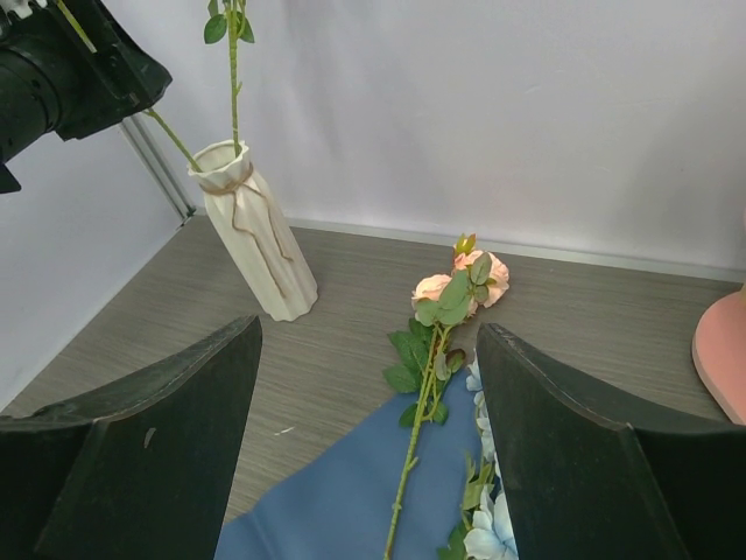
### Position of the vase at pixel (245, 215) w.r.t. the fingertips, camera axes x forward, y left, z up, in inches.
(13.9, 5.5, 3.5)

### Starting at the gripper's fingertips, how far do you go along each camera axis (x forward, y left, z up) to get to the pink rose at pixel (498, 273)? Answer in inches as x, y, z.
(15.2, -5.8, 1.0)

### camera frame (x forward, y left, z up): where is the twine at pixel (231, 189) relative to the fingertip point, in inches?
(13.2, 5.9, 4.5)

